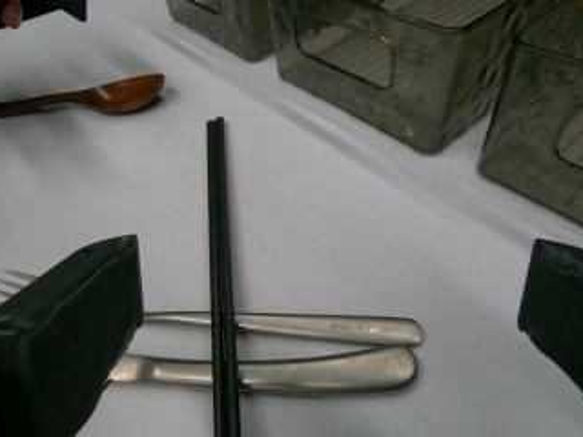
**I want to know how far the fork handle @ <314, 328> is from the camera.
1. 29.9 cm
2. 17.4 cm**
2

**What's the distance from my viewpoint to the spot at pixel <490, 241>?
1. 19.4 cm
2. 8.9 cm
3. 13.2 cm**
1

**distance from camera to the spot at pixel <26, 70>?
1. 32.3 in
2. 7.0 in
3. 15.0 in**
3

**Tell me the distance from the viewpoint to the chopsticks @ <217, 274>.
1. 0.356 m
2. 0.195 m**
2

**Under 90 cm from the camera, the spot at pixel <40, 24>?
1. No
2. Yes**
2

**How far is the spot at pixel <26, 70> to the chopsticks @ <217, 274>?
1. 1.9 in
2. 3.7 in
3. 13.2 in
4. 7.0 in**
3

